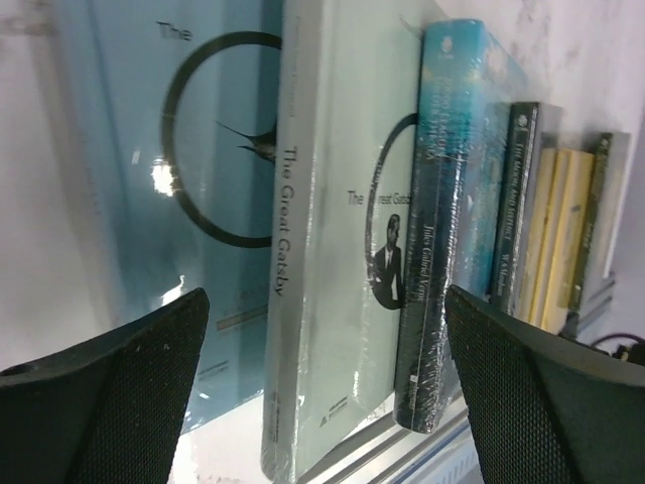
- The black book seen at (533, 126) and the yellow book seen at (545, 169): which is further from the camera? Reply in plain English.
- The yellow book is farther.
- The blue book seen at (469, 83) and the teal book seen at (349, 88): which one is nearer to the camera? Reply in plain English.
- It looks like the teal book is nearer.
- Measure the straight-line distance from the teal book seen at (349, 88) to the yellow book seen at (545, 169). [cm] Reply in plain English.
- Looks like 23.5 cm.
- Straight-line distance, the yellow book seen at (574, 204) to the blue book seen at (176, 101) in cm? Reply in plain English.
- Looks like 40.8 cm.
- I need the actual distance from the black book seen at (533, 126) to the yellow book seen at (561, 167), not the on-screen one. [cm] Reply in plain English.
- About 13.2 cm apart.
